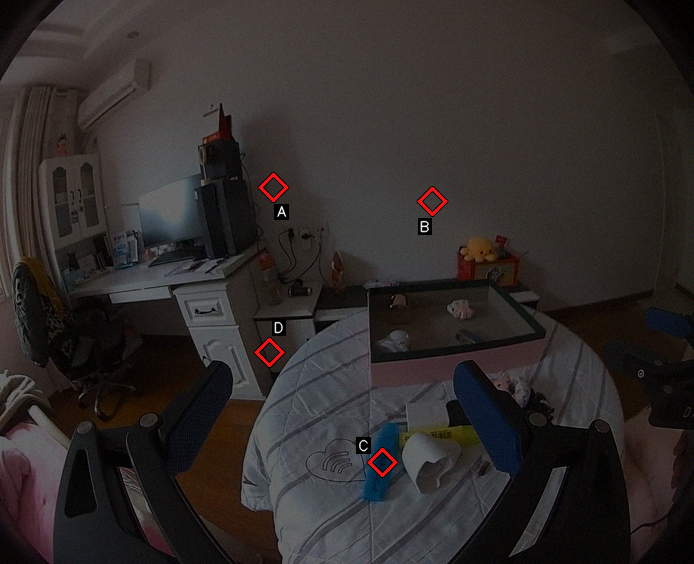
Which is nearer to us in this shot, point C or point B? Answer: point C
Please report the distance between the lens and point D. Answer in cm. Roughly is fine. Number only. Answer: 131
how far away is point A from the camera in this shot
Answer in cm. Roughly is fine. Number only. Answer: 137
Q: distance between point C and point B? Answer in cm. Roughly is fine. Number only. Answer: 135
